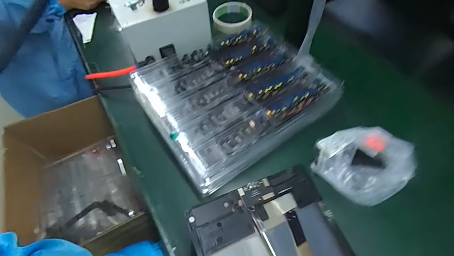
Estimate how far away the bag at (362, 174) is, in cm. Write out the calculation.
Edge pixels: (310, 166), (417, 166)
True span ≈ 14.6 cm
Span in pixels = 417 − 310 = 107 px
Focal length ≈ 240 px
Depth = focal length × true span / span in pixels = 240 × 14.6 / 107 = 32.7 cm
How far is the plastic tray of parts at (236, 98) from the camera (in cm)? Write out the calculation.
Edge pixels: (174, 156), (313, 58)
True span ≈ 27.6 cm
Span in pixels = √((313 − 174)² + (156 − 58)²) = 170 px
Depth = focal length × true span / span in pixels = 240 × 27.6 / 170 = 39.0 cm
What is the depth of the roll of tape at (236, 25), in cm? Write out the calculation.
Edge pixels: (212, 16), (252, 16)
True span ≈ 9.2 cm
Span in pixels = 252 − 212 = 40 px
Depth = focal length × true span / span in pixels = 240 × 9.2 / 40 = 55.2 cm
